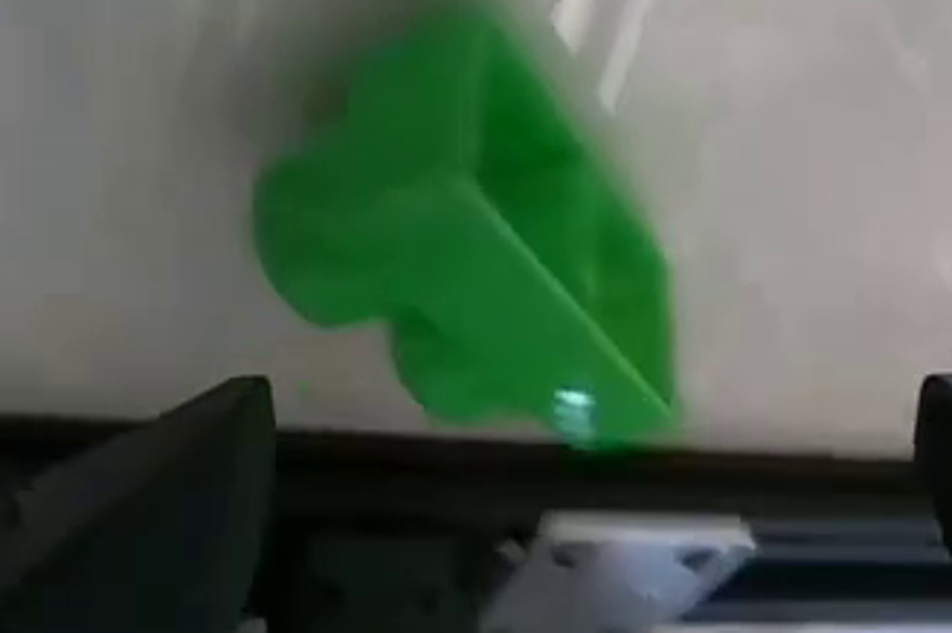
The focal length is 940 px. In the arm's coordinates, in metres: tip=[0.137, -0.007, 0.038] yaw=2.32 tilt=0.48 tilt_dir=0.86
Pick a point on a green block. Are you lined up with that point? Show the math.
Green block: pixel (474, 265)
Going straight down, the gripper lands at: (581, 337)
Error right in the image ≈ -0.013 m
Error up in the image ≈ 0.012 m
Image right, in the arm's axes = (cos(yaw), sin(yaw)) = (cos(2.32), sin(2.32)) = (-0.681, 0.732)
Image up, in the arm's axes = (-sin(yaw), cos(yaw)) = (-0.732, -0.681)
Move = error right × image right + error up × image up = -0.013 × (-0.681, 0.732) + 0.012 × (-0.732, -0.681) = (0.000, -0.018) m
Goal = tip + move = (0.137, -0.007) + (0.000, -0.018) = (0.137, -0.025) m
Length of the move = √(0.000² + (-0.018)²) = 0.018 m
Lined up (within 0.02 m)? 0.018 < 0.02, so yes
